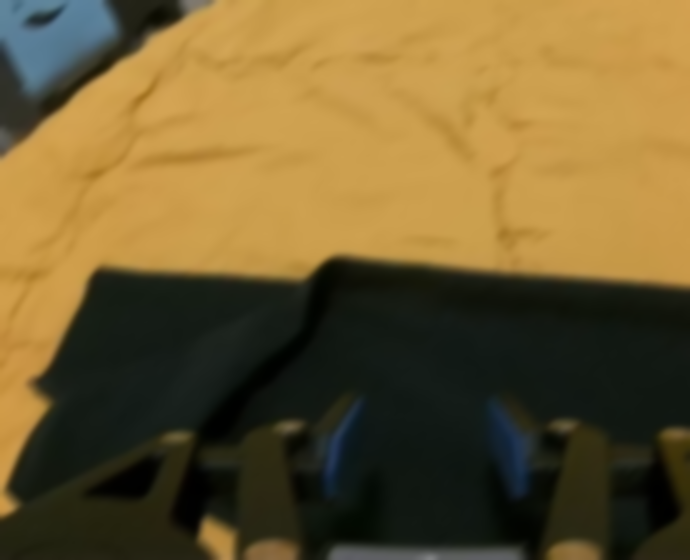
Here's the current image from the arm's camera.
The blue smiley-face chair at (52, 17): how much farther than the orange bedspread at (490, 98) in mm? 953 mm
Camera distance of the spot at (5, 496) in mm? 235 mm
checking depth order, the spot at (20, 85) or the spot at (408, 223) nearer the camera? the spot at (408, 223)
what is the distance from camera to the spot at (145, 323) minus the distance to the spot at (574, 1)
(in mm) -198 mm
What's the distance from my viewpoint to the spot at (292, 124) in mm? 414 mm
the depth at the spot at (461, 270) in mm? 253 mm
